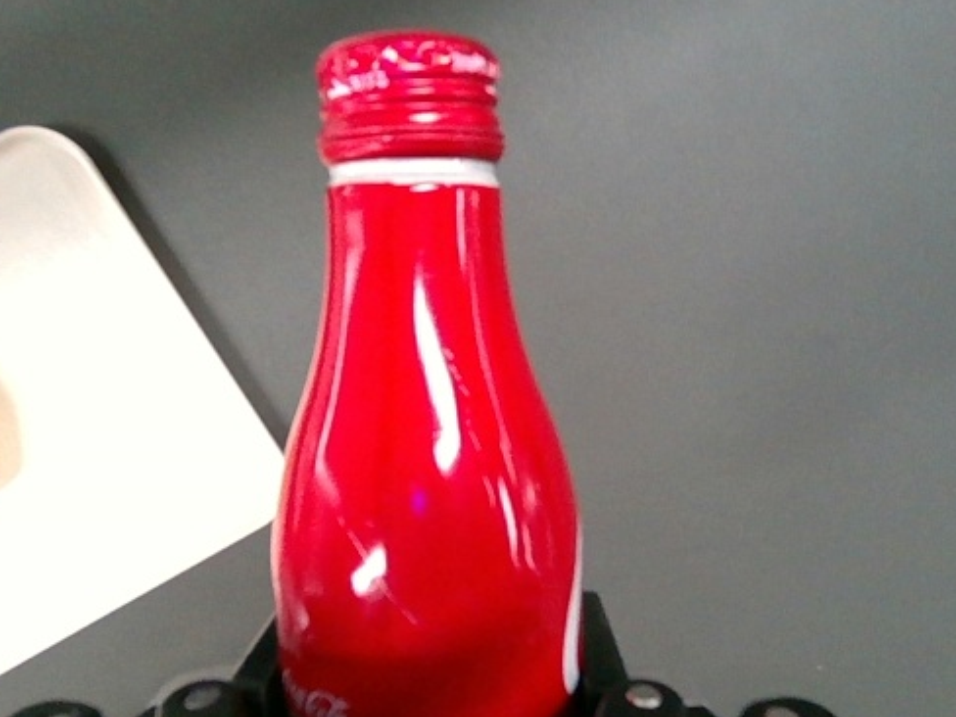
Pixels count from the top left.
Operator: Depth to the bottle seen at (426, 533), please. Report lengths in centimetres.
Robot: 10.2
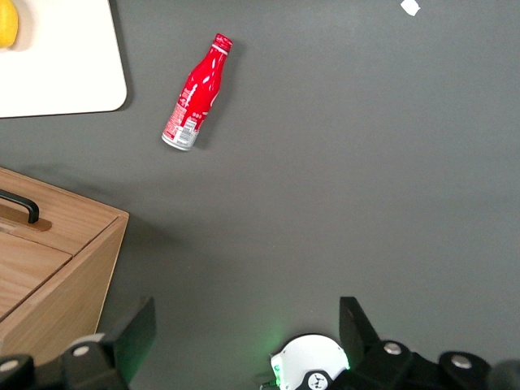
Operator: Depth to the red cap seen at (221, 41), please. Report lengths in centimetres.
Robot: 46.5
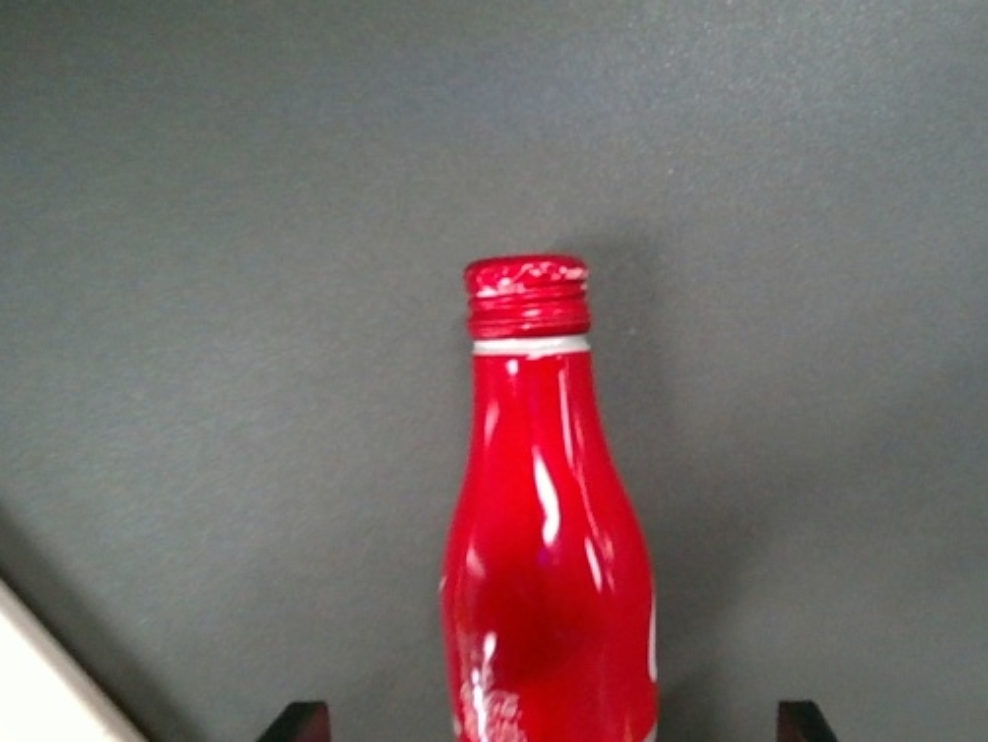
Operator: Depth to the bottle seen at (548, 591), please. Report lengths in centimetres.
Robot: 16.1
